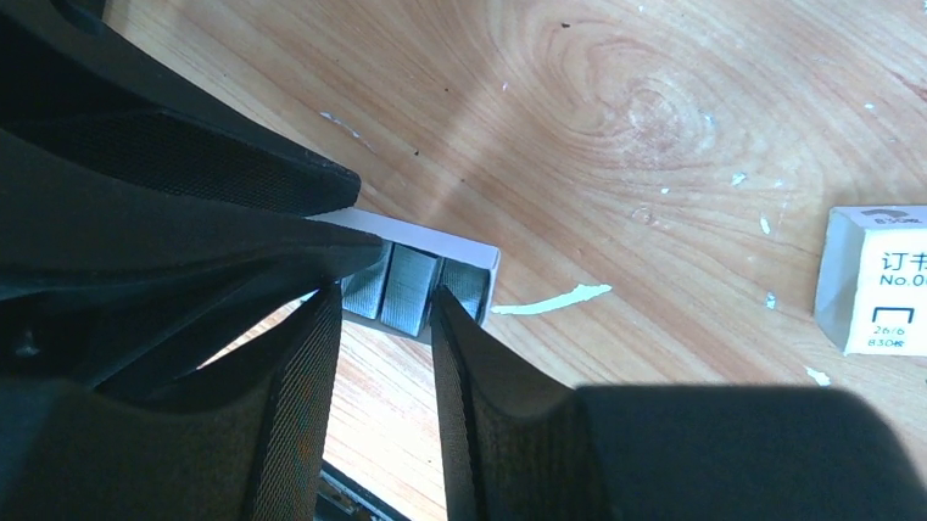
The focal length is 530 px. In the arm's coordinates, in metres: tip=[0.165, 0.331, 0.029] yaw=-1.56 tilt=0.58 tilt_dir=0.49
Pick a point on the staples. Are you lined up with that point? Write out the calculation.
Staples: at (412, 287)
Spot straight below the gripper: (385, 293)
Gap right in the picture ≈ 0.008 m
Gap up in the picture ≈ 0.003 m
Picture right, in the arm's axes = (cos(yaw), sin(yaw)) = (cos(-1.56), sin(-1.56)) = (0.011, -1.000)
Picture up, in the arm's axes = (-sin(yaw), cos(yaw)) = (1.000, 0.011)
Move = gap right * picture right + gap up * picture up = 0.008 * (0.011, -1.000) + 0.003 * (1.000, 0.011) = (0.003, -0.008) m
New position = tip + move = (0.165, 0.331) + (0.003, -0.008) = (0.168, 0.323) m
Distance to move = sqrt(0.003^2 + (-0.008)^2) = 0.009 m
Lined up (within 0.02 m)? 0.009 < 0.02, so yes
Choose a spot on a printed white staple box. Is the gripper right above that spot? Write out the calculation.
Printed white staple box: at (875, 284)
Spot straight below the gripper: (385, 293)
Gap right in the picture ≈ 0.110 m
Gap up in the picture ≈ 0.022 m
Picture right, in the arm's axes = (cos(yaw), sin(yaw)) = (cos(-1.56), sin(-1.56)) = (0.011, -1.000)
Picture up, in the arm's axes = (-sin(yaw), cos(yaw)) = (1.000, 0.011)
Move = gap right * picture right + gap up * picture up = 0.110 * (0.011, -1.000) + 0.022 * (1.000, 0.011) = (0.023, -0.110) m
New position = tip + move = (0.165, 0.331) + (0.023, -0.110) = (0.188, 0.221) m
Distance to move = sqrt(0.023^2 + (-0.110)^2) = 0.112 m
Lined up (within 0.02 m)? 0.112 >= 0.02, so no
